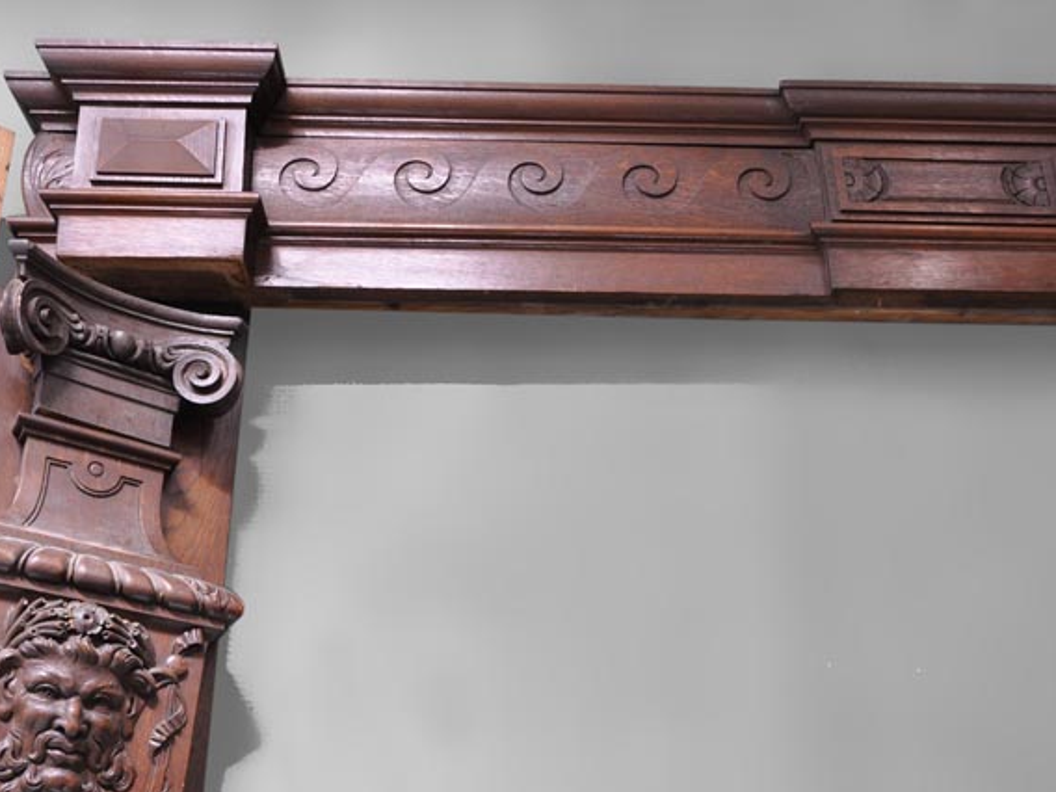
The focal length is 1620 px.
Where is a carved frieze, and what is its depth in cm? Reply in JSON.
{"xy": [532, 186], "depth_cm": 129.3}
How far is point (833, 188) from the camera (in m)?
1.28
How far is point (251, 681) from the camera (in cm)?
117.9
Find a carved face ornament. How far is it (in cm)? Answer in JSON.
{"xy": [67, 722], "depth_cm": 104.4}
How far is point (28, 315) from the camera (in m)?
1.10
